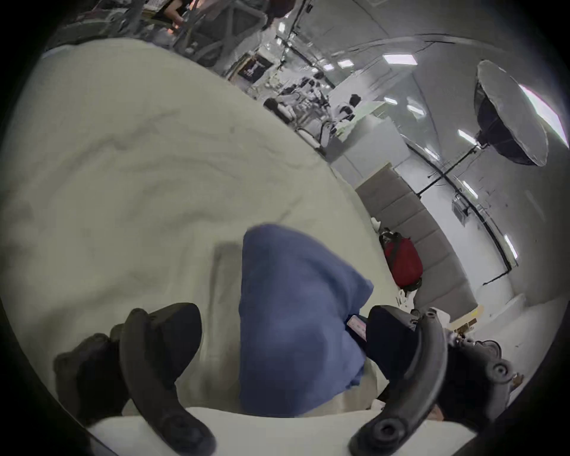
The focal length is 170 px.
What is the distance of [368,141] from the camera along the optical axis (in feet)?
8.898

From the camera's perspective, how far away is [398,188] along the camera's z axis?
96.3 cm

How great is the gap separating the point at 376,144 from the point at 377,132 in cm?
25.6

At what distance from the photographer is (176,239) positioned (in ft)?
0.333

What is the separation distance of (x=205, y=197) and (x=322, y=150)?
3.119 m

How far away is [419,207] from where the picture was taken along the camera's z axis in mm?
814

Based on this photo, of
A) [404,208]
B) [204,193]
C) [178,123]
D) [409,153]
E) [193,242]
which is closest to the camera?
[193,242]

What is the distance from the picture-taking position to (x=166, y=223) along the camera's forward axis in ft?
0.333

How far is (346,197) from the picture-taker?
0.686m

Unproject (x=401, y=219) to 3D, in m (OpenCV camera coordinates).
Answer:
(0.714, -0.057, 0.882)

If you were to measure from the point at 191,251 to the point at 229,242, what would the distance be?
35mm

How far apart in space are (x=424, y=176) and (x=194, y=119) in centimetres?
806.3

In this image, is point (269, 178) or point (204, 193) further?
point (269, 178)

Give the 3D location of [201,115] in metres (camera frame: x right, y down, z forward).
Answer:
(-0.143, -0.192, 0.223)

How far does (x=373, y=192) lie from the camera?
44.01 inches

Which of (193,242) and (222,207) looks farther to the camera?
(222,207)

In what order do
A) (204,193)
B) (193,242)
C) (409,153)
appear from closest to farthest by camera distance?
(193,242)
(204,193)
(409,153)

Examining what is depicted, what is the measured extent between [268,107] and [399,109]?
594.8 cm

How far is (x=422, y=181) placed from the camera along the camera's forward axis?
5303 mm

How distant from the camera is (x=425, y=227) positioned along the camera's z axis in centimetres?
74.6

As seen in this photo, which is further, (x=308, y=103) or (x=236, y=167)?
(x=308, y=103)

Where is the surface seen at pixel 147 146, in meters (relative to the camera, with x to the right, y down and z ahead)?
(-0.135, -0.080, 0.117)

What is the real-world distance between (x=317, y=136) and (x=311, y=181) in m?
3.262
